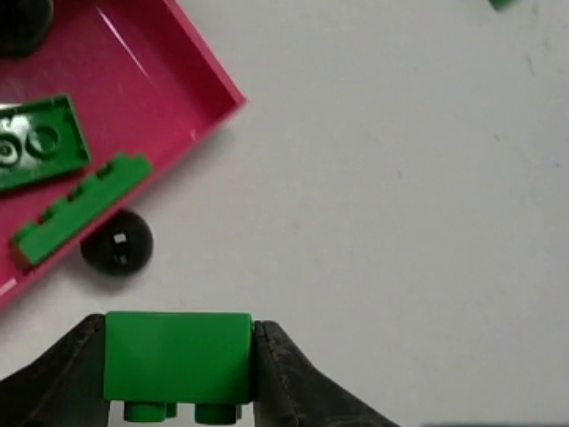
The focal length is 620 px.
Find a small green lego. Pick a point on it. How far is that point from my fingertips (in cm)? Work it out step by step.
Where the fingertips would meet: at (182, 333), depth ≈ 14.9 cm
Small green lego: at (62, 222), depth ≈ 23.8 cm
Ahead = object depth - fingertip depth = 23.8 - 14.9 = 8.9 cm
Right of the fingertips ≈ -5.0 cm
Down from the fingertips ≈ -3.3 cm
Distance = √(ahead² + right² + down²) = √(8.9² + (-5.0)² + (-3.3)²) = 10.7 cm
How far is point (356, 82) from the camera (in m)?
0.35
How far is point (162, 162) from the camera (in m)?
0.27
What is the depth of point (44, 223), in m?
0.24
